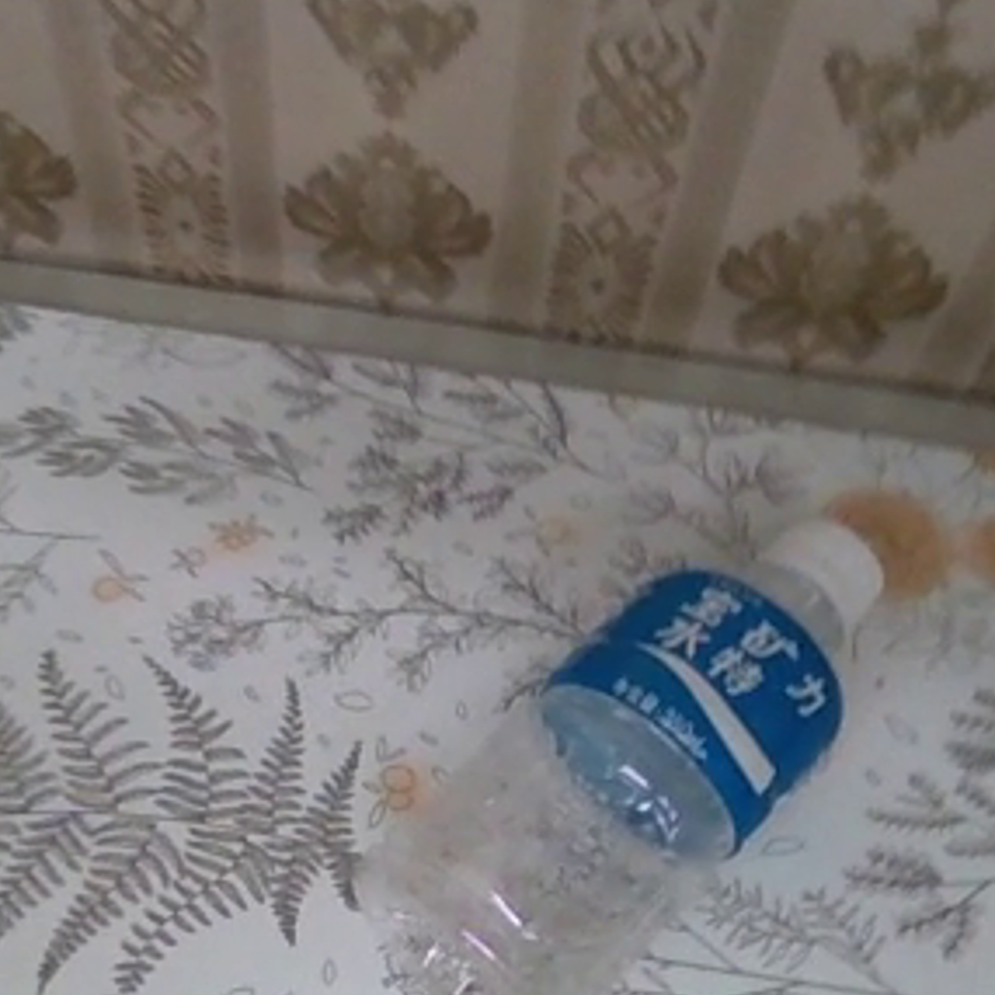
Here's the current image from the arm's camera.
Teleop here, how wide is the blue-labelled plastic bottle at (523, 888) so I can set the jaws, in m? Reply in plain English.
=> Best guess: 0.061 m.
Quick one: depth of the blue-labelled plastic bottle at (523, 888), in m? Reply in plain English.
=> 0.364 m from the camera.
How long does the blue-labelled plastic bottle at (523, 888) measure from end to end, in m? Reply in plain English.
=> 0.165 m.
